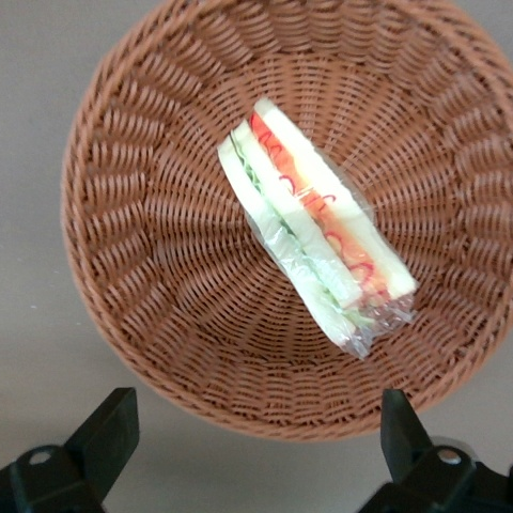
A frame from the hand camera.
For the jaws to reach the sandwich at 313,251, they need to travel 2 cm right, 5 cm up and 4 cm forward.
